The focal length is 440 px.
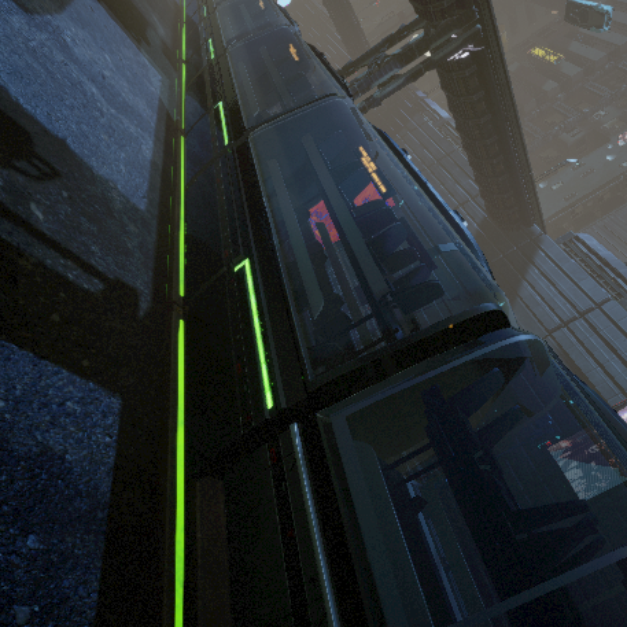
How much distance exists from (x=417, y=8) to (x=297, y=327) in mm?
18569

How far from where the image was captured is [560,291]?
2275 centimetres

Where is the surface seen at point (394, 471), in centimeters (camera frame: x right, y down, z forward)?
(131, 246, 707)

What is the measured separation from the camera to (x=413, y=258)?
8810 mm

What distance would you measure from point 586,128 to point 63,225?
171 feet

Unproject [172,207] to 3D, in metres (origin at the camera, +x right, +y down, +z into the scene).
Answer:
(-4.08, -3.15, 13.18)

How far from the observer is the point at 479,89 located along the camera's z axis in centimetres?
1921

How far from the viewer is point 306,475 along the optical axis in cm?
509

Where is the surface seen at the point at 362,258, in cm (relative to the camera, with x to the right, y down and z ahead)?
(81, -89, 691)

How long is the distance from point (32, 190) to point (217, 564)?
7.15 meters

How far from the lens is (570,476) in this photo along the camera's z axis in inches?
727

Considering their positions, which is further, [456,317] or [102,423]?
[102,423]

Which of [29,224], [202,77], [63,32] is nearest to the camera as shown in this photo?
[29,224]

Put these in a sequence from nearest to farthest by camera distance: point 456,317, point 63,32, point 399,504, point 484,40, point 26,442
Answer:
point 456,317 → point 26,442 → point 399,504 → point 63,32 → point 484,40

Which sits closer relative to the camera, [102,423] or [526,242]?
[102,423]

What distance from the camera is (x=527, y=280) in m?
24.2

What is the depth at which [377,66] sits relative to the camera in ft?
62.1

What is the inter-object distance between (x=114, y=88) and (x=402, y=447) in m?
14.1

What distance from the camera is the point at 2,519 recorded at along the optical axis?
17.6 ft

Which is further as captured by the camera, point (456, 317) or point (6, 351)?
point (6, 351)

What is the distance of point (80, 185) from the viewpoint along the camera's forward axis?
987 cm

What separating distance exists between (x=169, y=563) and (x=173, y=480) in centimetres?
119

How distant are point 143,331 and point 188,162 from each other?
6.11 meters
